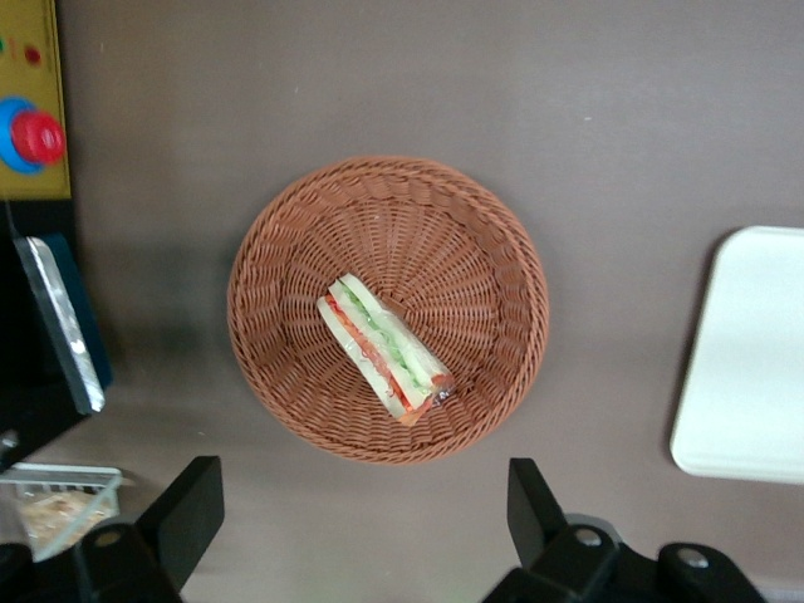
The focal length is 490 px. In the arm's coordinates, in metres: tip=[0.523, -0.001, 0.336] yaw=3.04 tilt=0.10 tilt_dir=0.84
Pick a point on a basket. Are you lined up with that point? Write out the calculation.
Basket: pixel (434, 244)
Spot straight below the gripper: (409, 282)
Error right in the picture ≈ 0.023 m
Error up in the picture ≈ 0.037 m
Picture right, in the arm's axes = (cos(yaw), sin(yaw)) = (cos(3.04), sin(3.04)) = (-0.995, 0.101)
Picture up, in the arm's axes = (-sin(yaw), cos(yaw)) = (-0.101, -0.995)
Move = error right × picture right + error up × picture up = 0.023 × (-0.995, 0.101) + 0.037 × (-0.101, -0.995) = (-0.027, -0.034) m
New position = tip + move = (0.523, -0.001) + (-0.027, -0.034) = (0.496, -0.035) m
Length of the move = √((-0.027)² + (-0.034)²) = 0.043 m
Lined up (within 0.02 m)? 0.043 ≥ 0.02, so no
